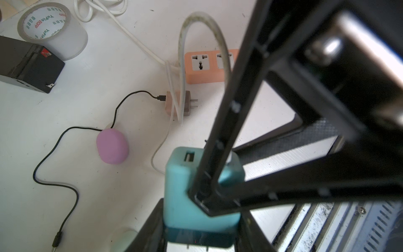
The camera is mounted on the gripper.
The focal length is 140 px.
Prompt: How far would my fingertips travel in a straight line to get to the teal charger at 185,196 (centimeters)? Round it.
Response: 3 centimeters.

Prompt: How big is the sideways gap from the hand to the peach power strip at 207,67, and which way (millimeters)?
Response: Right 13 millimeters.

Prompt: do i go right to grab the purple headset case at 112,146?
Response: No.

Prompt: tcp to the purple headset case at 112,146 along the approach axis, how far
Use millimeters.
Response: 130 millimeters.

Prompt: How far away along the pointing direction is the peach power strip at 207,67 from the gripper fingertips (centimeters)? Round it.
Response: 22 centimeters.

